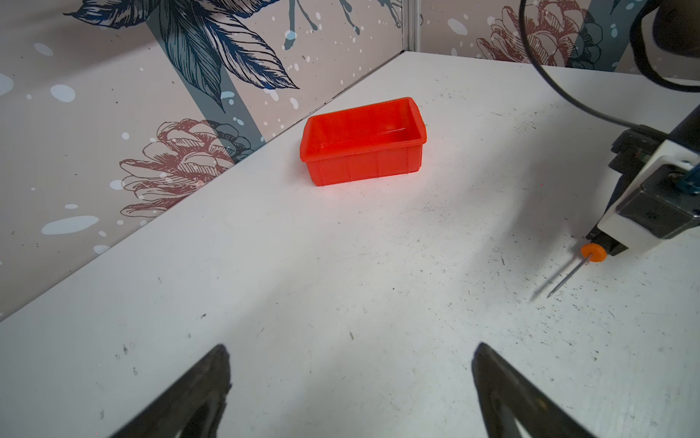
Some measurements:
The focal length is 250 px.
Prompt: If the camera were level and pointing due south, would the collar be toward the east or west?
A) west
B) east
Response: A

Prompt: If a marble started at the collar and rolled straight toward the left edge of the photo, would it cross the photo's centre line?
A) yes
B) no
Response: A

